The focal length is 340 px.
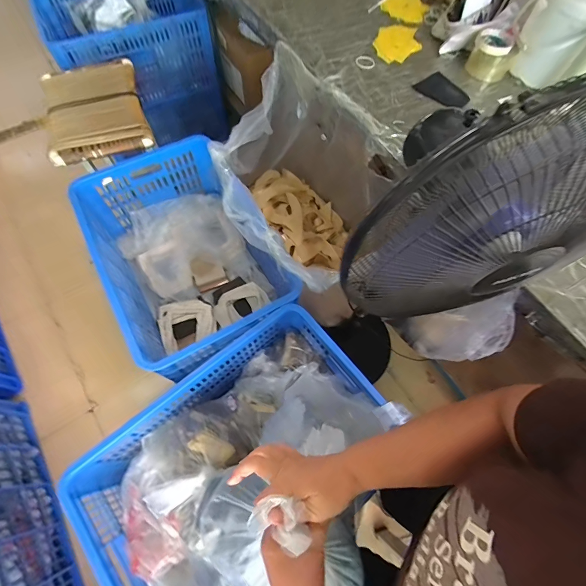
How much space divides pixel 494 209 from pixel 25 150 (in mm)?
2231

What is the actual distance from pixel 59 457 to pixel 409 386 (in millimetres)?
1329

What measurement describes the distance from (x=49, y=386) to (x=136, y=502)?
2.790 feet

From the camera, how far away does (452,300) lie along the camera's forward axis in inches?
17.77

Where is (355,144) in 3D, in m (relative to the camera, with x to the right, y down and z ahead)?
(0.158, -0.375, 0.850)

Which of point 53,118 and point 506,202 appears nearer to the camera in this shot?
point 506,202

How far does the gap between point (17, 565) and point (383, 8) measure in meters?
1.752

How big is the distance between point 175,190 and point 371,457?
98.2 centimetres

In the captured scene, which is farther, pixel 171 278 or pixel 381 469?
pixel 171 278

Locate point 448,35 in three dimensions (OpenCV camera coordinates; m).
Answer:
(0.396, -0.655, 0.856)

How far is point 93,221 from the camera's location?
90.4 centimetres

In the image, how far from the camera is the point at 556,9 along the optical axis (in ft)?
2.323

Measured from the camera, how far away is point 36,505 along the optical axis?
1.015 m

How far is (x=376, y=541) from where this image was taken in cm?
105.3

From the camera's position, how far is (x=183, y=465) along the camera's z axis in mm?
702

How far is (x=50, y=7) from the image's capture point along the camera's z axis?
1270mm

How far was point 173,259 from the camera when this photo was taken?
112.1 centimetres

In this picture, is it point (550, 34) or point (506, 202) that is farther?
point (550, 34)

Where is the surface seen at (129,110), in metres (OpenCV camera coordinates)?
(-0.506, -0.566, 1.041)

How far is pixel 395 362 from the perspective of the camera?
4.335 feet

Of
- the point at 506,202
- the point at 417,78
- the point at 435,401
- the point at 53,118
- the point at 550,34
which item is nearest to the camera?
the point at 506,202

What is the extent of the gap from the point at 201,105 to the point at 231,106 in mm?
133

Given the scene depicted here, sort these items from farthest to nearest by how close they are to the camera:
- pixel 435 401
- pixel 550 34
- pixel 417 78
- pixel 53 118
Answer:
pixel 435 401, pixel 53 118, pixel 417 78, pixel 550 34
